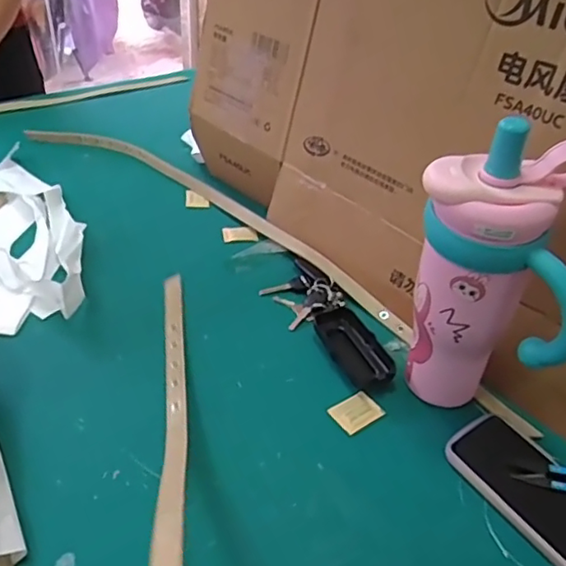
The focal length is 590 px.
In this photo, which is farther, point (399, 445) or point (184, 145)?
point (184, 145)

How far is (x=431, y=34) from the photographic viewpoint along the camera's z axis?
2.067 feet

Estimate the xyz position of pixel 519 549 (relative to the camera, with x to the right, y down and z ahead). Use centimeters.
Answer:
(20.2, 22.7, 51.1)

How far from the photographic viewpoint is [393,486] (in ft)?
1.787

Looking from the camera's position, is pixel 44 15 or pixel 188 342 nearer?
pixel 188 342

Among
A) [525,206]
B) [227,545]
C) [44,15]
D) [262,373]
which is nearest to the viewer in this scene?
[525,206]

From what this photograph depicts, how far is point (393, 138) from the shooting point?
2.246 feet

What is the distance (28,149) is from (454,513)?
86.7cm

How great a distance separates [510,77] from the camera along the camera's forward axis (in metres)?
0.583

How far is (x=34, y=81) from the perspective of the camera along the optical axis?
126.6cm

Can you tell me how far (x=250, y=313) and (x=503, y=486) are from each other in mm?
337

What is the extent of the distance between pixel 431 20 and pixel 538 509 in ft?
1.636

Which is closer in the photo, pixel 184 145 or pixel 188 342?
pixel 188 342

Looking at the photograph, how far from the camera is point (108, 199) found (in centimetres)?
89.3

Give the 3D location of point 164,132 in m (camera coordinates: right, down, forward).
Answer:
(-0.215, -0.275, 1.061)

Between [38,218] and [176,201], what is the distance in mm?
202

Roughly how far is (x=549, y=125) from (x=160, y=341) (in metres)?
0.465

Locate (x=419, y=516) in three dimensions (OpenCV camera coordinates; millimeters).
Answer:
(120, 205, 525)

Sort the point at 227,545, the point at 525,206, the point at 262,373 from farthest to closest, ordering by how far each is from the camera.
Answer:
the point at 262,373, the point at 227,545, the point at 525,206

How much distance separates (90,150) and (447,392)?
0.723m

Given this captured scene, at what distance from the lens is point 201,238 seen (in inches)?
32.85

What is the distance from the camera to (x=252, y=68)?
2.664ft

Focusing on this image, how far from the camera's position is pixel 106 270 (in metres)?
0.773
